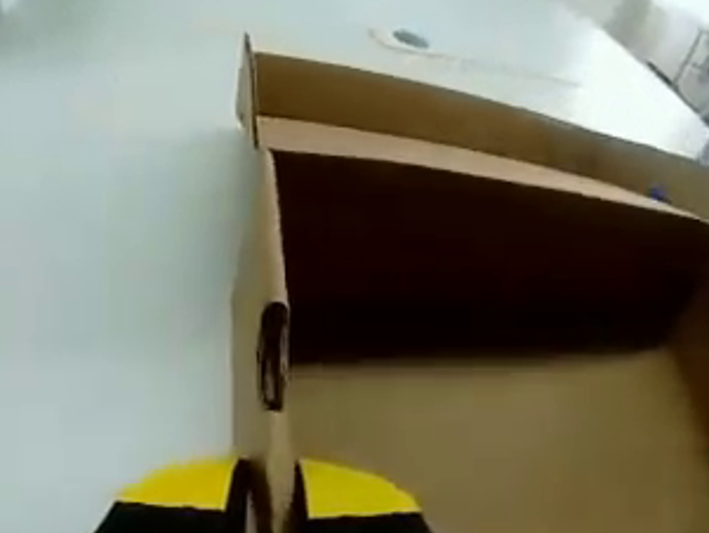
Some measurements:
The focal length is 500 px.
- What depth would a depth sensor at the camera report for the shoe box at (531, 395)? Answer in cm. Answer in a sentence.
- Looking through the camera, the shoe box at (531, 395) is about 21 centimetres away.
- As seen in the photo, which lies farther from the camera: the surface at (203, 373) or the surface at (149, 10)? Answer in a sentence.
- Of the surface at (203, 373) and the surface at (149, 10), the more remote from the camera is the surface at (149, 10).
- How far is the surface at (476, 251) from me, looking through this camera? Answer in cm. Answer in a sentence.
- The z-distance from the camera to the surface at (476, 251) is 20 centimetres.
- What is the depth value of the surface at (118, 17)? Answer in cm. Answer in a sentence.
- Seen from the camera, the surface at (118, 17) lies at a depth of 38 centimetres.
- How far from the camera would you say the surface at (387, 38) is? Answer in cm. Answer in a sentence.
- The depth of the surface at (387, 38) is 49 centimetres.
